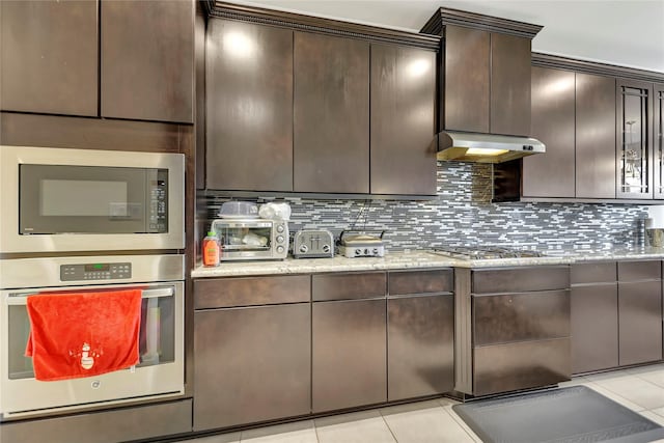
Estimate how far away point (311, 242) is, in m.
1.976
